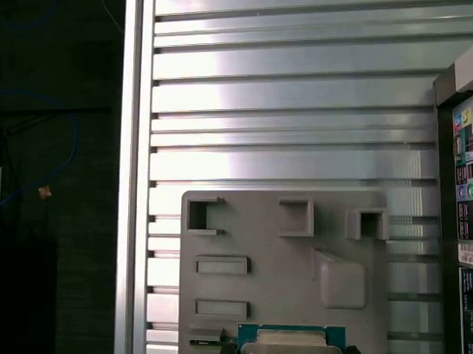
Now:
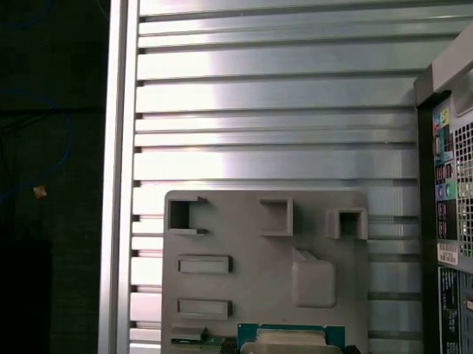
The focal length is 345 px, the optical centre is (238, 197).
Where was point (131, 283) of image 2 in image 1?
[147, 284]
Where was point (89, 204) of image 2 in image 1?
[94, 205]
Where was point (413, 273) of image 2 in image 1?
[432, 274]
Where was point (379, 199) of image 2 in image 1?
[397, 199]
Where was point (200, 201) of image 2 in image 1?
[218, 201]
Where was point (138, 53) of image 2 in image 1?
[153, 52]
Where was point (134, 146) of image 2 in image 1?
[150, 146]
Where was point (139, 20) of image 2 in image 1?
[155, 19]
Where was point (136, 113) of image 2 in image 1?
[152, 113]
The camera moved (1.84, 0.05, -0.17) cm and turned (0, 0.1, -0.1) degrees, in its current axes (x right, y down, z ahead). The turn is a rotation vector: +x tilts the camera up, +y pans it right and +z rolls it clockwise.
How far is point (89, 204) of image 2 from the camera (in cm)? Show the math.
In image 1: (94, 205)
Lens distortion: small
Without the rotation = (94, 205) rotated by (0, -0.1, 0.1) degrees = (93, 205)
Parallax in x = 93 - 89 = 4 px, too small to triangulate
Estimated depth ~ 132.2 cm
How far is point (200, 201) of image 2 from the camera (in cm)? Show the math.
In image 1: (218, 201)
Lens distortion: small
Without the rotation = (218, 201) rotated by (0, -0.1, 0.1) degrees = (217, 201)
Parallax in x = 217 - 200 = 17 px
Pixels from centre = 217 - 238 = -21 px
Depth = (focal length * move right - pixels from centre * move ahead) / parallax = (345 * 1.84 - (-21) * (-0.17)) / 17 = (634.8 - 3.57) / 17 = 631.23 / 17 = 37.1 cm
